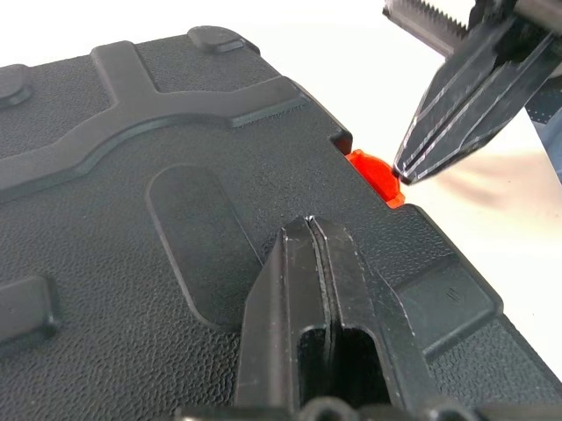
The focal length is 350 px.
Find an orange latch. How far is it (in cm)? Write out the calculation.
Pixel: (376, 174)
Opposite edges: (357, 149), (403, 202)
Size in pixels = sqrt((403 - 357)^2 + (202 - 149)^2) = 70 px
True size ≈ 2.6 cm
Depth = focal length * true size / size in pixels = 350 * 2.6 / 70 = 13.0 cm
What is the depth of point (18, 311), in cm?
8.4
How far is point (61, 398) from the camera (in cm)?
7.6
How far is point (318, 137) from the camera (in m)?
0.126
